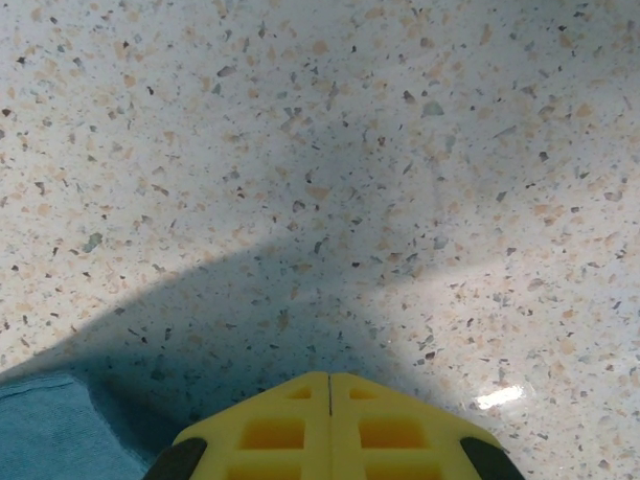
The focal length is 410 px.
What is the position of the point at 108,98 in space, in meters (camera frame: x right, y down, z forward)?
(-0.057, -0.038, 0.109)

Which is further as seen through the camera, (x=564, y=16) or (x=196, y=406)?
(x=196, y=406)

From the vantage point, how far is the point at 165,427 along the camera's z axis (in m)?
0.127

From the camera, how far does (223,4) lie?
103mm

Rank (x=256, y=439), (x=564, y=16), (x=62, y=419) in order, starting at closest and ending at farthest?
(x=256, y=439), (x=564, y=16), (x=62, y=419)

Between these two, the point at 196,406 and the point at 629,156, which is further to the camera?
the point at 196,406

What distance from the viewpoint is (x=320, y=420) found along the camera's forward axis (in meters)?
0.068

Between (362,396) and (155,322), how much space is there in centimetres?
7.1

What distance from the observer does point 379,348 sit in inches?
4.69

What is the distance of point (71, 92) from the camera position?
110mm

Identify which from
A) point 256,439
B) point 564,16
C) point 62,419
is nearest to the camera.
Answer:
point 256,439

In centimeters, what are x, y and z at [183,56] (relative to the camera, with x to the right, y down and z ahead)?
(-3.5, -4.8, 10.6)

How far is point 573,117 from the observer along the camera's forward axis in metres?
0.103

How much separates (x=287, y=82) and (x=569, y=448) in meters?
0.135

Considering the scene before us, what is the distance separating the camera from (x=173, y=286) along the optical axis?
11.9 cm

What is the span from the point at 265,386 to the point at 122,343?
0.045m

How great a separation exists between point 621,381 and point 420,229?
0.246ft

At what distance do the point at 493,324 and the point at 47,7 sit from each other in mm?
147

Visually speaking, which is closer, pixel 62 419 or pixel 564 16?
pixel 564 16

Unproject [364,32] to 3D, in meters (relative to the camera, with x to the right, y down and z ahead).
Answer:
(0.011, -0.052, 0.103)

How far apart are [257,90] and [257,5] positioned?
0.067ft

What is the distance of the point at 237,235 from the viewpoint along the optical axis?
0.377 feet

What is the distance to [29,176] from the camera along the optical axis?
115 millimetres
